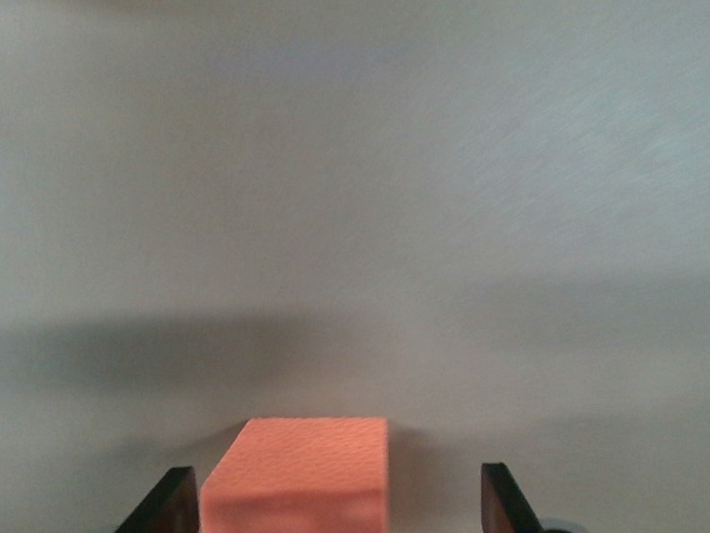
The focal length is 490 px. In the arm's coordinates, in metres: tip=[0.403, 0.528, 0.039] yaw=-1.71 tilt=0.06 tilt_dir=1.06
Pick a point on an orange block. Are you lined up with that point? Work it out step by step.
Orange block: at (293, 502)
Spot straight below the gripper: (341, 471)
Offset right in the image ≈ -0.011 m
Offset up in the image ≈ 0.002 m
Image right, in the arm's axes = (cos(yaw), sin(yaw)) = (cos(-1.71), sin(-1.71)) = (-0.139, -0.990)
Image up, in the arm's axes = (-sin(yaw), cos(yaw)) = (0.990, -0.139)
Move = offset right * image right + offset up * image up = -0.011 * (-0.139, -0.990) + 0.002 * (0.990, -0.139) = (0.004, 0.011) m
New position = tip + move = (0.403, 0.528) + (0.004, 0.011) = (0.407, 0.539) m
Length of the move = sqrt(0.004^2 + 0.011^2) = 0.012 m
Lined up (within 0.02 m)? 0.012 < 0.02, so yes
